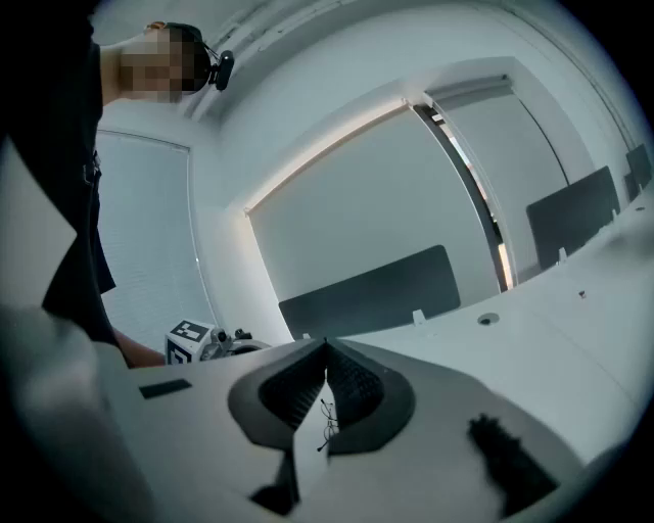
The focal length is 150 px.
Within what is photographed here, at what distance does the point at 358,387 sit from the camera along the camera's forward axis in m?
0.068

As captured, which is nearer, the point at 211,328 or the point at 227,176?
the point at 211,328

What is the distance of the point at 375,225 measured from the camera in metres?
0.730

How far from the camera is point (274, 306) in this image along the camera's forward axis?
1035 millimetres

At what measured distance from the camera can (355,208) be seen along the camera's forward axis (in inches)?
30.11

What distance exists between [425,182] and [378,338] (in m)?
0.728

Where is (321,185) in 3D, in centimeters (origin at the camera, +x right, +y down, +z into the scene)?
(-3.9, -44.1, 82.9)

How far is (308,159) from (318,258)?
24.64 inches

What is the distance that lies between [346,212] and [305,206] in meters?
0.269

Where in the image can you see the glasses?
(325, 416)

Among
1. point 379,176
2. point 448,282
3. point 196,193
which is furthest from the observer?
point 196,193

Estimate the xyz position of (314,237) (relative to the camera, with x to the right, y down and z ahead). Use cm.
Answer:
(-8.1, -14.1, 88.1)

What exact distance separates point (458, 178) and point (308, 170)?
2.678 feet

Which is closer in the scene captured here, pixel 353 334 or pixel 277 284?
pixel 353 334

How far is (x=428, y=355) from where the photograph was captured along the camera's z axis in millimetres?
342

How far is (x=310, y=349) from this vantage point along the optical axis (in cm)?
8.7

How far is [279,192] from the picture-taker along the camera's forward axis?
3.158 feet

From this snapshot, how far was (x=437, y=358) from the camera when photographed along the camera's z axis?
0.316 meters
